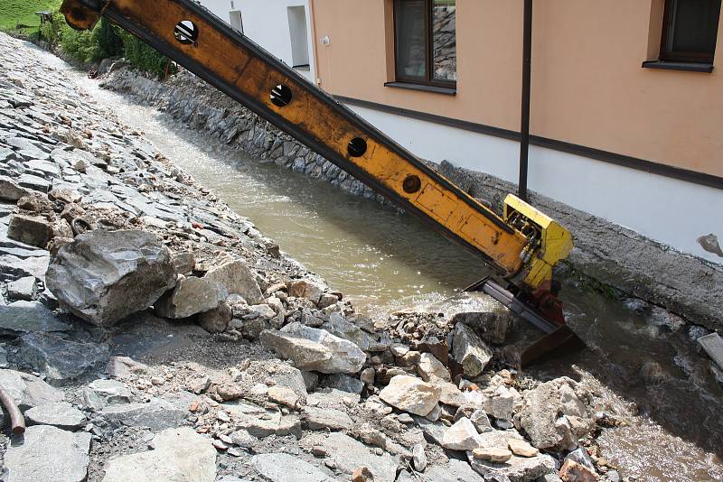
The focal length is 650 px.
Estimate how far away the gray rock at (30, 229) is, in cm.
484.4
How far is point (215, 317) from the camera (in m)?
4.562
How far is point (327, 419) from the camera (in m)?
3.707
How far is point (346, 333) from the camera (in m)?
4.977
